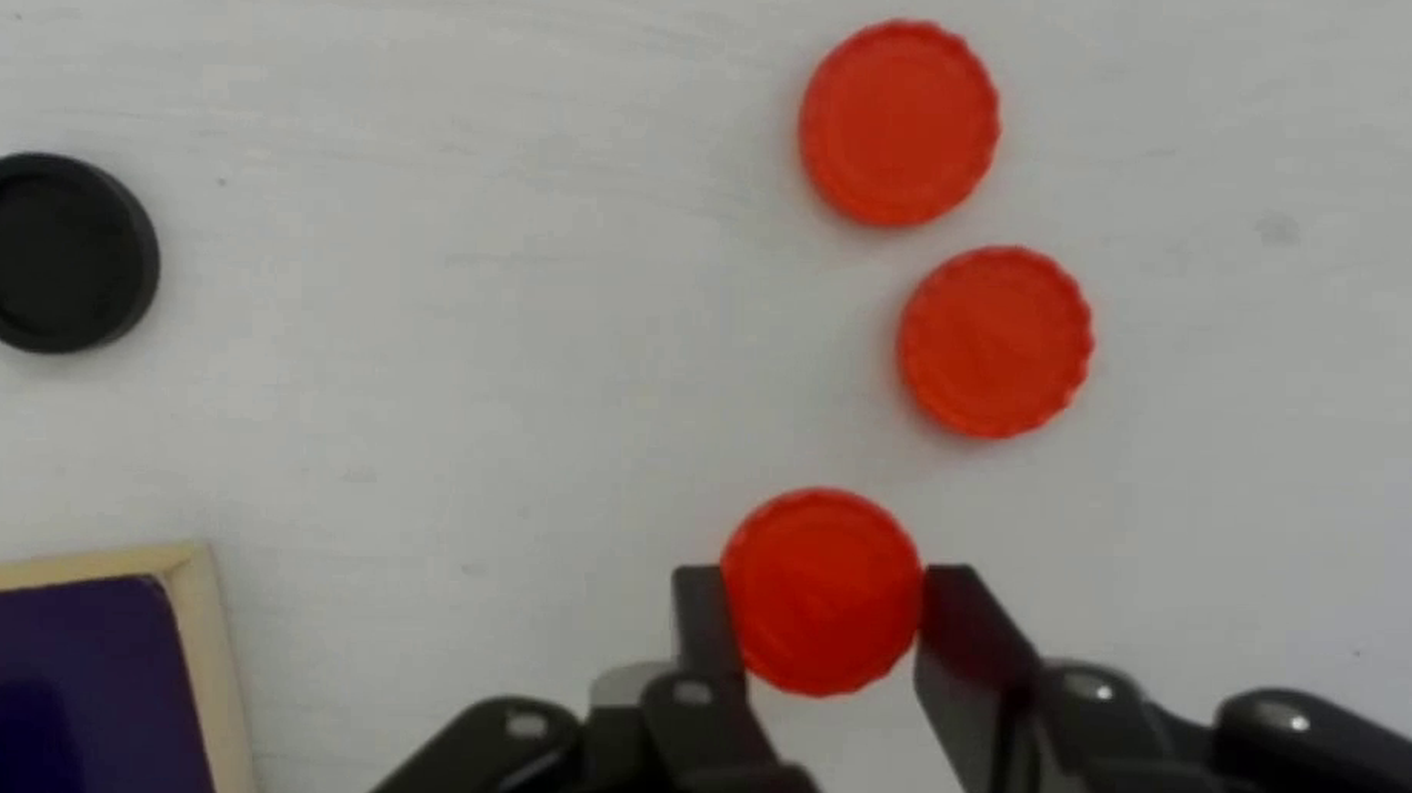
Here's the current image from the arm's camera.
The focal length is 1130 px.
[request] What's the orange-red disc seen at (x=994, y=346)'s width?
[reply] 0.032 meters
[request] How wide must the gripper open to fit around the red-orange token seen at (x=899, y=112)?
1) 0.032 meters
2) 0.052 meters
[reply] 1
[request] At what distance from the camera does the red-orange token seen at (x=899, y=112) appear?
1) 0.398 meters
2) 0.182 meters
3) 0.871 meters
[reply] 2
